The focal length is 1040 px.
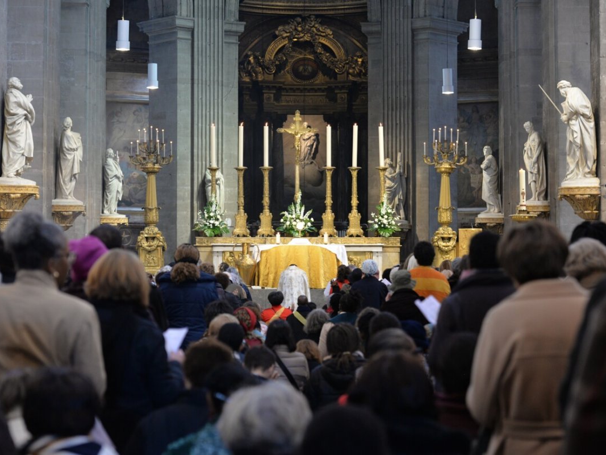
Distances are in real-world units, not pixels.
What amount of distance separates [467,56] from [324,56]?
4.26 metres

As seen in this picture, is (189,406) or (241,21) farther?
(241,21)

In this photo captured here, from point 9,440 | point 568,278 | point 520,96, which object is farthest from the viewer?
point 520,96

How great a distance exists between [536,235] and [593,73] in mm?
11585

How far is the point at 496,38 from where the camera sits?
1240 inches

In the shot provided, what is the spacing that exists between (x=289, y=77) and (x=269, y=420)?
28.5m

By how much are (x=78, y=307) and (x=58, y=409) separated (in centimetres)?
80

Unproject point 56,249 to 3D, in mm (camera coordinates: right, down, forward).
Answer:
(-1030, 94, 4330)

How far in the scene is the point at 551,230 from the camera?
3.89 meters

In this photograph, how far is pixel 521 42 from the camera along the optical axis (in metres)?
20.7

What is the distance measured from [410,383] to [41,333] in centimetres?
151

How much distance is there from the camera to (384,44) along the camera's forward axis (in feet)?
88.7

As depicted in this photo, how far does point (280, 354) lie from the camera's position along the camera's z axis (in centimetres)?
705

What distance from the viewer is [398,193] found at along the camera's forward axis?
2592 centimetres

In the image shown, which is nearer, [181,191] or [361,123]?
[181,191]

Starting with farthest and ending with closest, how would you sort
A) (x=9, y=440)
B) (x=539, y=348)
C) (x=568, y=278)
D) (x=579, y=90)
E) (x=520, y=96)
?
(x=520, y=96) > (x=579, y=90) > (x=568, y=278) > (x=539, y=348) > (x=9, y=440)

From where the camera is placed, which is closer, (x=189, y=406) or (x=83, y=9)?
(x=189, y=406)

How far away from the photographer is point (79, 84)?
860 inches

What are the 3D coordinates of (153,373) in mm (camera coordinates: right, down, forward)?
(-659, 645, 4576)

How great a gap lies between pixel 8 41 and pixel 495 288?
14.7m

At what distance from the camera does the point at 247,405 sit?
2928 mm

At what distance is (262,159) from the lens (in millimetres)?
30771

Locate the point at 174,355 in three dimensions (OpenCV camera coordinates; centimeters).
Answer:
(-64, 63, 515)
